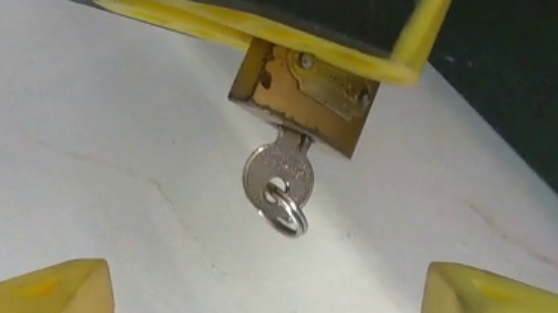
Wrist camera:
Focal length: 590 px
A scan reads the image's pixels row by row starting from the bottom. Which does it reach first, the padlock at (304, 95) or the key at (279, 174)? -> The key
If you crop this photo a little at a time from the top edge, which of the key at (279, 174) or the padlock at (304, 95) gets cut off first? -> The padlock
